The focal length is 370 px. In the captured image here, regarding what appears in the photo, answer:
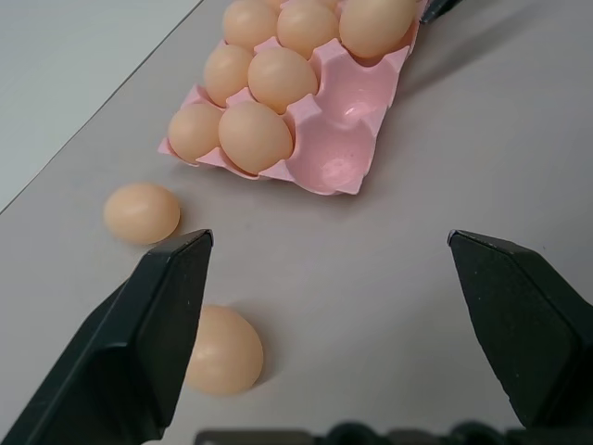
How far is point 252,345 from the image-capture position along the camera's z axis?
0.536 ft

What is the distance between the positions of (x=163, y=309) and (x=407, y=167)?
17.6 centimetres

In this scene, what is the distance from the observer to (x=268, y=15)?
249 millimetres

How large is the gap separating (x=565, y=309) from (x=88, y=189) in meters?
0.29

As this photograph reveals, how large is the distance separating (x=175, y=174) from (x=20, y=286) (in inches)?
5.10

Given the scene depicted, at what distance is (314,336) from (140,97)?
0.828ft

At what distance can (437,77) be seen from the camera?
0.776 ft

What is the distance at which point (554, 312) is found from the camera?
0.06 m

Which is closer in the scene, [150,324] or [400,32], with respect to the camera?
[150,324]

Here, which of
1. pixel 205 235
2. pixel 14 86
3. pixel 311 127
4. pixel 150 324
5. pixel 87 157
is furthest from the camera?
pixel 14 86

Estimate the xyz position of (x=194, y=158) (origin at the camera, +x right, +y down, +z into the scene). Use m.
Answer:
(-0.062, -0.039, 0.222)

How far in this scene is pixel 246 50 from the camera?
237 mm

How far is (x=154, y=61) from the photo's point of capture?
12.92 inches

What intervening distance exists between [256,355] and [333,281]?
0.05 meters

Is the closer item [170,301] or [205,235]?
[170,301]

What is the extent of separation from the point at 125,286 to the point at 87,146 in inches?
11.03

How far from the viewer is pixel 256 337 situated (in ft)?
0.55

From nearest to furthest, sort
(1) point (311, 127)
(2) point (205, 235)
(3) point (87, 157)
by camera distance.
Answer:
(2) point (205, 235)
(1) point (311, 127)
(3) point (87, 157)

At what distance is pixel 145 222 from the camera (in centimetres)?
21.0

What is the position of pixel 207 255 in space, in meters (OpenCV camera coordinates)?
(-0.024, 0.009, 0.099)

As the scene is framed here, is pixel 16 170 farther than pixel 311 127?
Yes

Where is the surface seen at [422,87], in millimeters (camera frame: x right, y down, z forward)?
(82, -89, 237)

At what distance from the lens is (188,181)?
25.0cm
